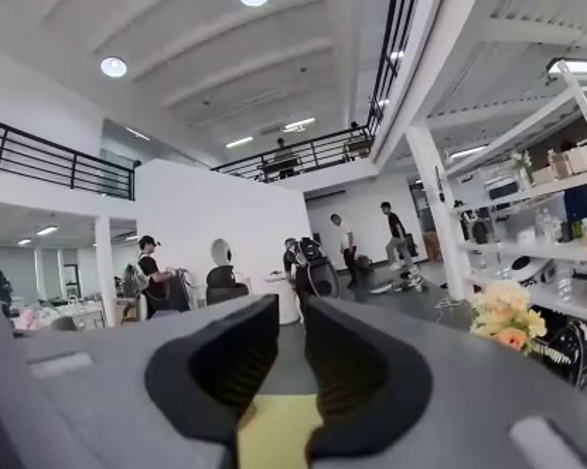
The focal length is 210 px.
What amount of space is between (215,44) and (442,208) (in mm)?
6091

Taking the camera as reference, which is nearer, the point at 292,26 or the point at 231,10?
the point at 231,10

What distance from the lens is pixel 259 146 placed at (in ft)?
27.017

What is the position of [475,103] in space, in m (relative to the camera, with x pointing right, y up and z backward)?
(3.031, 1.974, -2.439)

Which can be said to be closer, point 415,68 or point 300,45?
point 415,68

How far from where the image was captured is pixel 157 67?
4027 mm

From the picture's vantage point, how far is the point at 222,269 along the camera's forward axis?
1.656m

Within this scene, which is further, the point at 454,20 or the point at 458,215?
the point at 458,215

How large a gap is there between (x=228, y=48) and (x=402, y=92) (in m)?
4.844

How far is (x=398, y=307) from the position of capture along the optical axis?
289.3cm

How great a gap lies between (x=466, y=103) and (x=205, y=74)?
6382mm

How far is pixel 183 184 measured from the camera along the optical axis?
400.9cm

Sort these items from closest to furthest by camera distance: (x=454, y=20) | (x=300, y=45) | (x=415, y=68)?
(x=454, y=20)
(x=415, y=68)
(x=300, y=45)

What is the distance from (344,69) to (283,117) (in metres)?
3.361

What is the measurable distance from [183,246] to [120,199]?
75.50 inches

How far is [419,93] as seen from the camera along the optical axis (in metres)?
1.817

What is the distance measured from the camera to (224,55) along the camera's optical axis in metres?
4.323

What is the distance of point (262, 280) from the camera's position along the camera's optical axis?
3.593 m

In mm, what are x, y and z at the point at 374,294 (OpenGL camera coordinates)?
(1428, -1103, -3743)

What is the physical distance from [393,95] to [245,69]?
4.612 m

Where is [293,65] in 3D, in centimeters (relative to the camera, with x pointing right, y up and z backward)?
(1.9, 489.9, -503.0)

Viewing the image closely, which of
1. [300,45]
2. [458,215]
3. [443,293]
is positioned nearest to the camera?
[458,215]

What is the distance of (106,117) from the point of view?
3.765m
